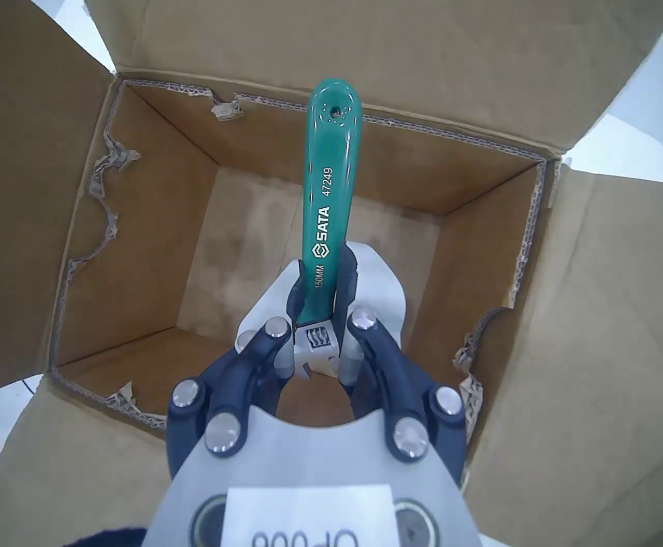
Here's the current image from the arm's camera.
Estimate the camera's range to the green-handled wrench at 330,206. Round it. About 12cm from the camera.
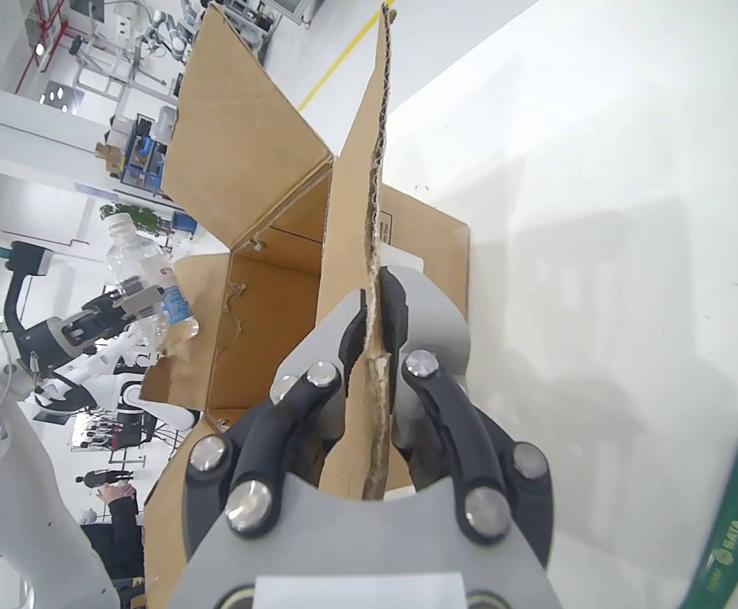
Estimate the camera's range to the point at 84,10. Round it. About 423cm from the camera.
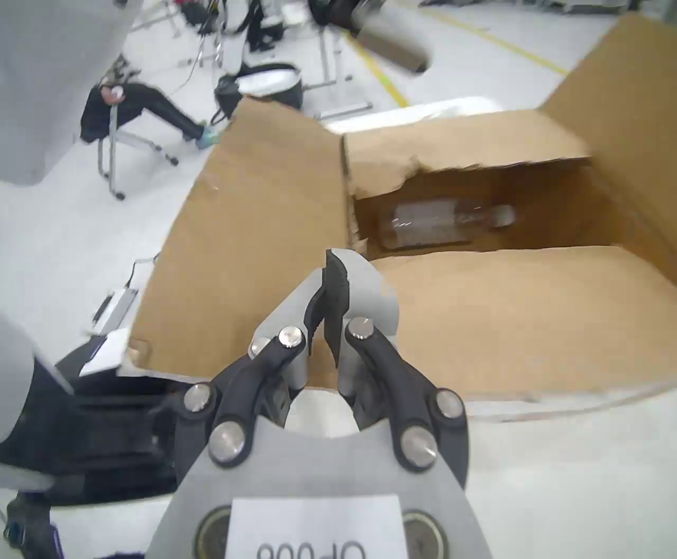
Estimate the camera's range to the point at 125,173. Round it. About 205cm from the camera.
